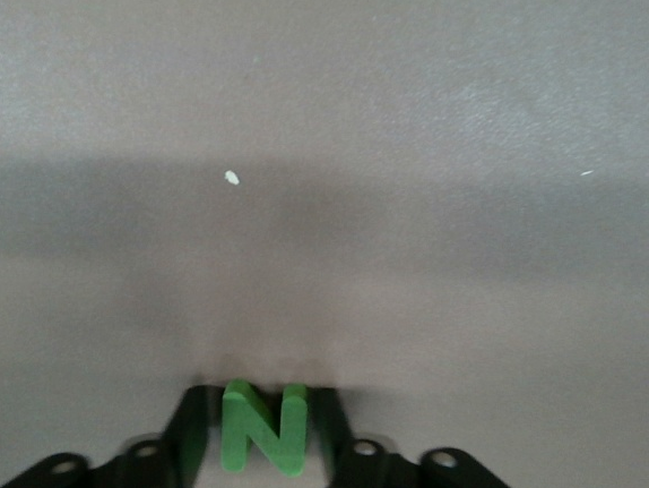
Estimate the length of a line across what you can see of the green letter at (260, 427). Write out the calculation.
True size: about 2.9 cm
Edges: (222, 425), (306, 430)
Size in pixels = sqrt((306 - 222)^2 + (430 - 425)^2) = 84 px
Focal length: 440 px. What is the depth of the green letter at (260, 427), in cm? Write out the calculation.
Distance from the camera = focal length * true size / size in pixels = 440 * 2.9 / 84 = 15.2 cm
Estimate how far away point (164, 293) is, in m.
0.150
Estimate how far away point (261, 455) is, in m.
0.162
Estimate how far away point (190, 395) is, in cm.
15.0
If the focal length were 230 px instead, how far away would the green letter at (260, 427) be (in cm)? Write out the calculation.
Distance from the camera = focal length * true size / size in pixels = 230 * 2.9 / 84 = 7.9 cm
